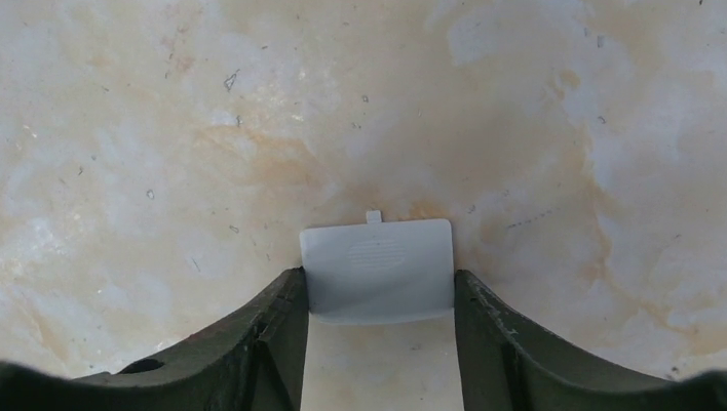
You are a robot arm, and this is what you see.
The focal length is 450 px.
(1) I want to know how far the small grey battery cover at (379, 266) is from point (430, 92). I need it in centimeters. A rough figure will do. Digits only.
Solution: 6
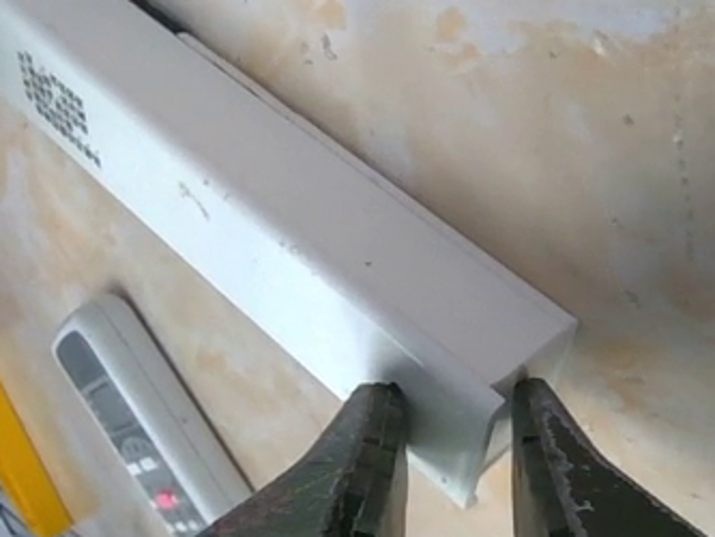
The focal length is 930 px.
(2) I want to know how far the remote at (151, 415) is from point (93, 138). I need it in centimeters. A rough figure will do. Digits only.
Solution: 12
